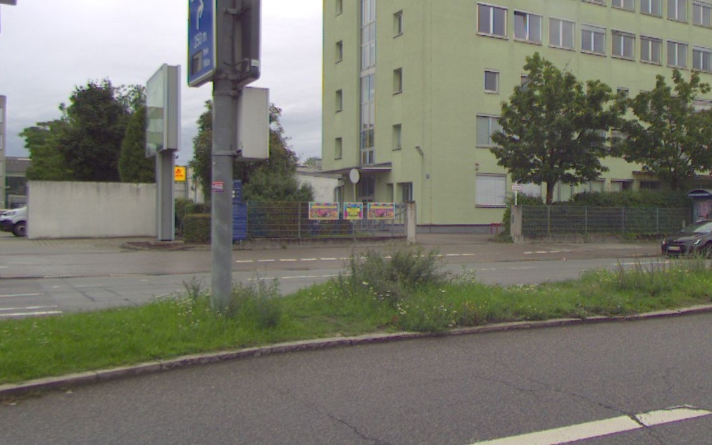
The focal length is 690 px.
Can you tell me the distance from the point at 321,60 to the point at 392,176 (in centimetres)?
1383

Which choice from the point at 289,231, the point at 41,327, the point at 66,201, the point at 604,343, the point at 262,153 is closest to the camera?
the point at 41,327

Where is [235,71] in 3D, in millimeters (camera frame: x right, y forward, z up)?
(-1268, 7480, 1544)

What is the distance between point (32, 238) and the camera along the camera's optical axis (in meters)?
29.7

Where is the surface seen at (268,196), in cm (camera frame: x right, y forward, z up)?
(-312, 2545, 92)

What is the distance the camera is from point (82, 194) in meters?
31.2

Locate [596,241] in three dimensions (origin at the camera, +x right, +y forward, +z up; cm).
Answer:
(1056, 2965, -82)

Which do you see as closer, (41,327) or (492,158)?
(41,327)

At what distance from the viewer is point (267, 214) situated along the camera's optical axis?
25.4 meters

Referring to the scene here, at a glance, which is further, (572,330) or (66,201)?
(66,201)

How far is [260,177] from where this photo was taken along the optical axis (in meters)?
25.8

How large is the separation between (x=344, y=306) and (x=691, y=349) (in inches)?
151

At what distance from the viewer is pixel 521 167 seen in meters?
31.7

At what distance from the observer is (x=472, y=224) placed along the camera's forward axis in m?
41.3

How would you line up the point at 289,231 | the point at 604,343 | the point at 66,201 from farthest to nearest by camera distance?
the point at 66,201, the point at 289,231, the point at 604,343

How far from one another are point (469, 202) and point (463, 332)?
111ft

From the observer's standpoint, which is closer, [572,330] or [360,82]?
[572,330]

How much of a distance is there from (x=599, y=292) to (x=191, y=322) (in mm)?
5486

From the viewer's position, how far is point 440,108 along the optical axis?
4004 cm

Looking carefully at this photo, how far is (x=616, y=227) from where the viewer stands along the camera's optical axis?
33.0 m

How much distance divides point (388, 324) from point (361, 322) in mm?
301

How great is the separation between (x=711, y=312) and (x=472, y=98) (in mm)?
32889

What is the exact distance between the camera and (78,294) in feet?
40.6
